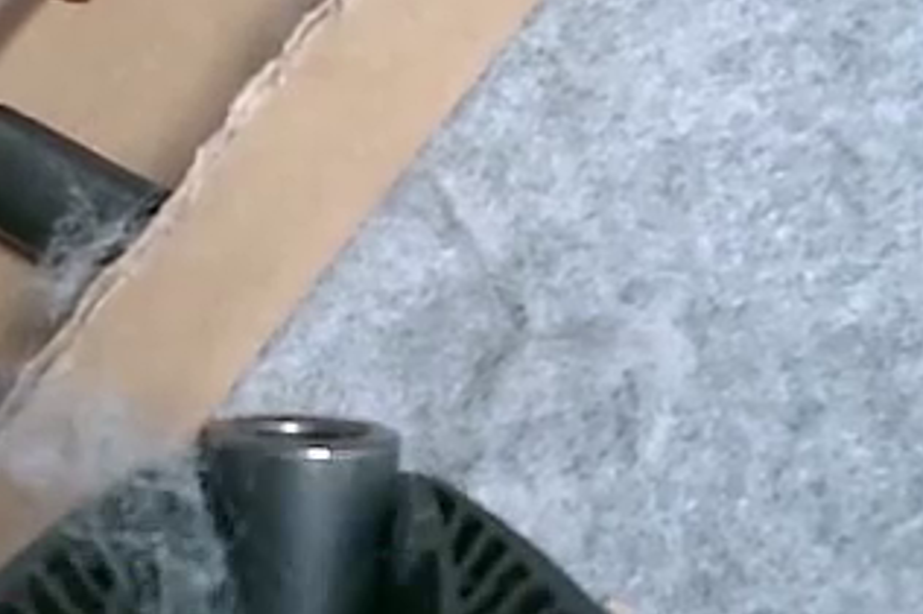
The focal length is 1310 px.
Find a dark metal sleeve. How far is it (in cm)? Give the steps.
Pixel: (24, 182)
Edge pixels: (14, 246), (72, 138)
Span in pixels = sqrt((72 - 14)**2 + (246 - 138)**2) = 123 px
Physical span ~ 1.8 cm
Distance = focal length * physical span / span in pixels = 1310 * 1.8 / 123 = 19.2 cm
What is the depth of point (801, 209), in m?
0.18
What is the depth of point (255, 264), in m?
0.17
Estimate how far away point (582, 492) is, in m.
0.17
